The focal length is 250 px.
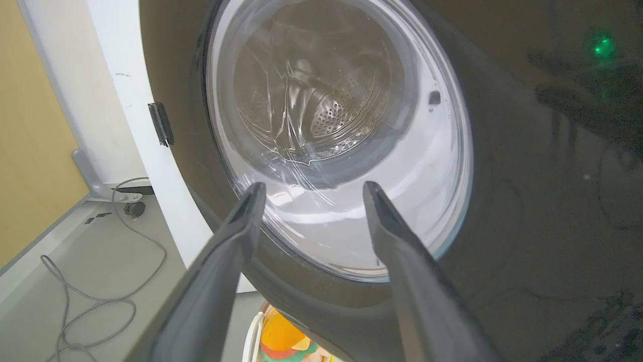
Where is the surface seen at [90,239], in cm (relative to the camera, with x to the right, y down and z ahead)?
(-78.3, 22.4, 81.3)

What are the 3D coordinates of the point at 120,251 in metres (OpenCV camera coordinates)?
(-0.631, 0.245, 0.763)

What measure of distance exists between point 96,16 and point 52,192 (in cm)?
78.0

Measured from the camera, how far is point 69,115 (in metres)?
0.811

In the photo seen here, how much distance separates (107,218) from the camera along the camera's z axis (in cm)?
90.5

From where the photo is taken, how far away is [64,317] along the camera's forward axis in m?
0.574

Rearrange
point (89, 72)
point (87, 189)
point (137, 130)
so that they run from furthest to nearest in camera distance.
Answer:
point (87, 189), point (89, 72), point (137, 130)

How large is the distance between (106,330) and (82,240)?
43.1 cm

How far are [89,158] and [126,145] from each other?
16.1 centimetres

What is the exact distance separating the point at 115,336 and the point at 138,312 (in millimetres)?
63

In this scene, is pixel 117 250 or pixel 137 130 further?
pixel 117 250

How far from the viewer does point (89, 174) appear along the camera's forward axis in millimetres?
884

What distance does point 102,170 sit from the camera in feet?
3.056

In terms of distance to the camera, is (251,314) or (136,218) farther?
(136,218)

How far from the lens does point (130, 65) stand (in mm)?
329

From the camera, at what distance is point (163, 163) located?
407 millimetres

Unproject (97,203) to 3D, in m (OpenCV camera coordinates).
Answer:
(-0.880, 0.116, 0.945)

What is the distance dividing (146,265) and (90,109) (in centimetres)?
57.8

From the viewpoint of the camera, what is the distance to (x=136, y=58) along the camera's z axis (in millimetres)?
326

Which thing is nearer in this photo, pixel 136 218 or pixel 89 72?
pixel 89 72

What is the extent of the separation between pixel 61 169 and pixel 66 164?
0.86 inches

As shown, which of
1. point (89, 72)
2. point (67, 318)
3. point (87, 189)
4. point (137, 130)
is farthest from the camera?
point (87, 189)

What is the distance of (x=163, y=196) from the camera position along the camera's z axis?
44.1 cm
